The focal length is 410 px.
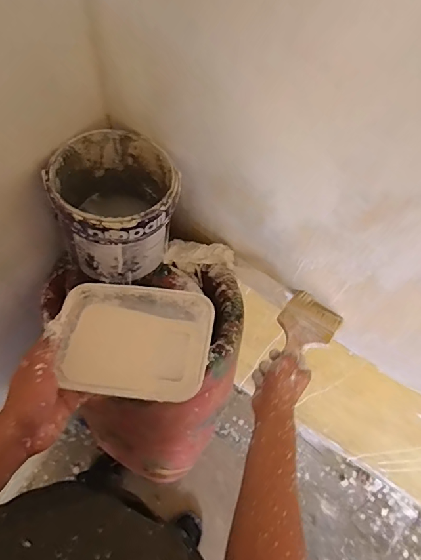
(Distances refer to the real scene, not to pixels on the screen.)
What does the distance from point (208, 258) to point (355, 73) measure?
0.406 m

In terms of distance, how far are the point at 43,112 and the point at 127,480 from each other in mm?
1122

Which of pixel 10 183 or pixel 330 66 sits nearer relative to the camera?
pixel 330 66

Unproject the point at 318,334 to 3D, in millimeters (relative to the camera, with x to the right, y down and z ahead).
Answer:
(177, 88, 667)

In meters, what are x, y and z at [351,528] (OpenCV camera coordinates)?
(0.431, 0.757, 1.268)

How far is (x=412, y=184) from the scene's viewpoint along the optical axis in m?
0.431

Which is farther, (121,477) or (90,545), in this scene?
(121,477)

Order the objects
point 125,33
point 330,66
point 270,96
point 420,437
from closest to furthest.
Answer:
point 330,66 → point 270,96 → point 125,33 → point 420,437

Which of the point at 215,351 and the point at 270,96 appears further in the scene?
the point at 215,351

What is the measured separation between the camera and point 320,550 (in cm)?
121.4

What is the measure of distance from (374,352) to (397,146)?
0.437 meters

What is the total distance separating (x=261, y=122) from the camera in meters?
0.468

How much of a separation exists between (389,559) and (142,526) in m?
1.199

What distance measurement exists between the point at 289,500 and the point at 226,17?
509 mm

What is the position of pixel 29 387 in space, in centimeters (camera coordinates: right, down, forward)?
(-17.6, 10.5, 39.8)

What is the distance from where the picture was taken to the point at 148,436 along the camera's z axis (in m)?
0.834

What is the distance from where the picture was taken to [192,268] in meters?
0.737

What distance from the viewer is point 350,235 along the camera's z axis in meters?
0.537

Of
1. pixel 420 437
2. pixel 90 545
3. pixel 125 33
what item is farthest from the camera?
pixel 420 437

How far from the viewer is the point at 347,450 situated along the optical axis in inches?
49.74

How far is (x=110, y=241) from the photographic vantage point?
0.567 metres

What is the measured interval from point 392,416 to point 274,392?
0.525 meters

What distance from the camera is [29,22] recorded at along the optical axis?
0.436 meters
